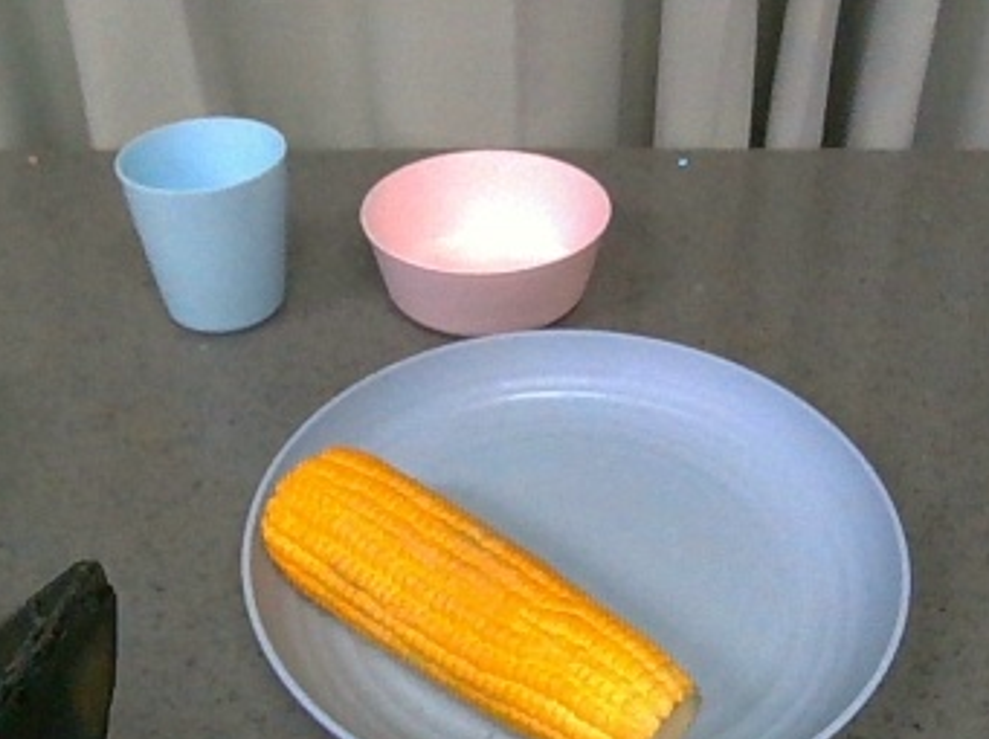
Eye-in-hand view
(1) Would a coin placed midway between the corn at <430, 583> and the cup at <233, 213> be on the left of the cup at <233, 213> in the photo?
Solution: no
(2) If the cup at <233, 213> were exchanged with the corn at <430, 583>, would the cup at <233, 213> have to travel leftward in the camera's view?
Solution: no
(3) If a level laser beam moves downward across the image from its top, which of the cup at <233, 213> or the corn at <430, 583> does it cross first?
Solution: the cup
